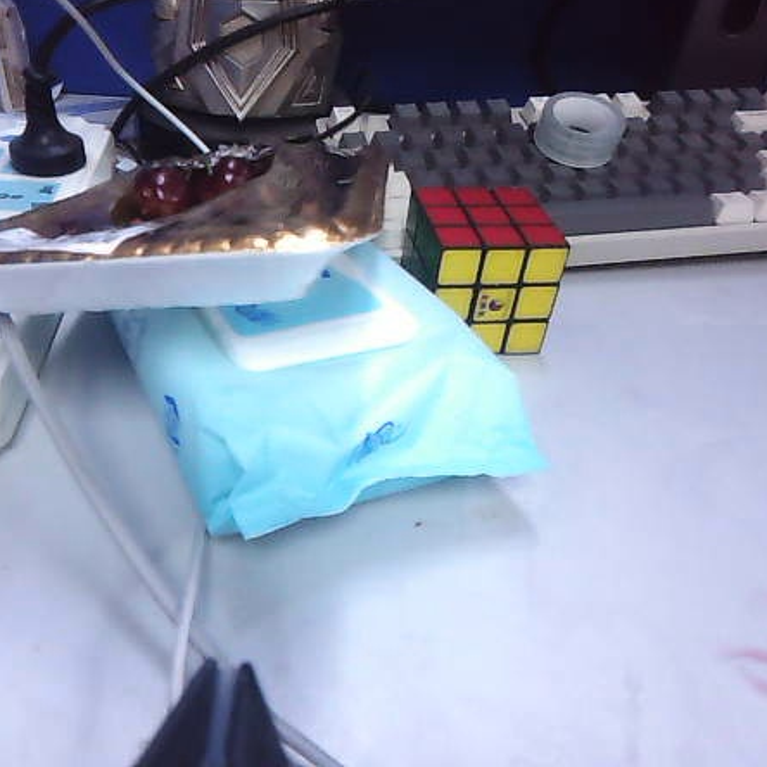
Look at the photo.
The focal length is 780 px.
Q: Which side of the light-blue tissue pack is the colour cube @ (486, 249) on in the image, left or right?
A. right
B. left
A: A
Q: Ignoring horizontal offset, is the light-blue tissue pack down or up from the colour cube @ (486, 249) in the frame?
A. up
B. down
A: B
